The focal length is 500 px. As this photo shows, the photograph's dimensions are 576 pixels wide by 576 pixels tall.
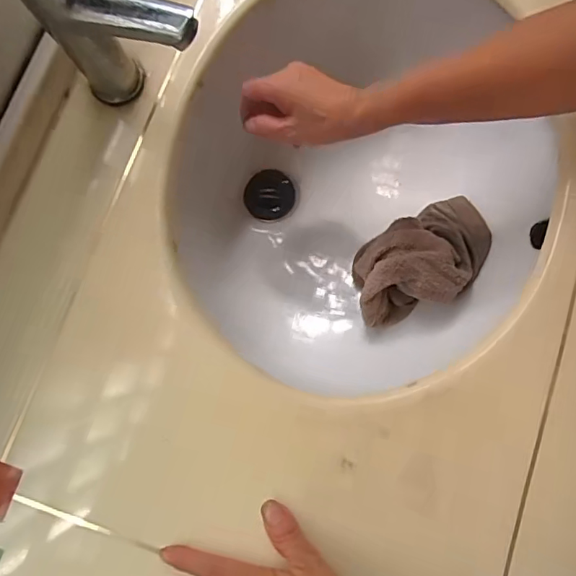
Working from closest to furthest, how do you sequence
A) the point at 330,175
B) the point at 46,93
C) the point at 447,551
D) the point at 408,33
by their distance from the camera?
the point at 447,551 → the point at 46,93 → the point at 408,33 → the point at 330,175

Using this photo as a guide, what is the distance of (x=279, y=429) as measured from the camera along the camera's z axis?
14.99 inches

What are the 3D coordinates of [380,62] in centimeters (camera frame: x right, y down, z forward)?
(10.2, -24.9, 53.0)

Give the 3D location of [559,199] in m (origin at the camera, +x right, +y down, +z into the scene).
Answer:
(0.234, -0.077, 0.412)

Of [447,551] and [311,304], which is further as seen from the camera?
[311,304]

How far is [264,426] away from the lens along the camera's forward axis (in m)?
0.383

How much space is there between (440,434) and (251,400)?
14.5cm

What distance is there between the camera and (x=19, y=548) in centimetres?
37.6

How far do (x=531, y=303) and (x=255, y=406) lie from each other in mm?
230

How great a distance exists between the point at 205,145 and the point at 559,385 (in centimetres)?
47.1

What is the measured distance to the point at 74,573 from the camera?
372mm

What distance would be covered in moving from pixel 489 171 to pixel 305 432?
37.7 centimetres

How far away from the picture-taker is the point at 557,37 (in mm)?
305

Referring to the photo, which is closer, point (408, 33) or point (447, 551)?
point (447, 551)

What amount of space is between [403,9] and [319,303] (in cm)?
31.1

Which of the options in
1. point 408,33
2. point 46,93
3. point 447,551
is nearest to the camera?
point 447,551

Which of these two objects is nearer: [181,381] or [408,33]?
[181,381]

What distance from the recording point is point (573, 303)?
0.383 metres

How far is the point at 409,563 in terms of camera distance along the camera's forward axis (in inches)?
14.09

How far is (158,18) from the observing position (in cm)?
31.6

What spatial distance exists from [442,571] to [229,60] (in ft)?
1.751

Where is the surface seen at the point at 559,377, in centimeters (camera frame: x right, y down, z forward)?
(20.8, 6.8, 37.3)

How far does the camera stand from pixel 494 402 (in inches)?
14.80
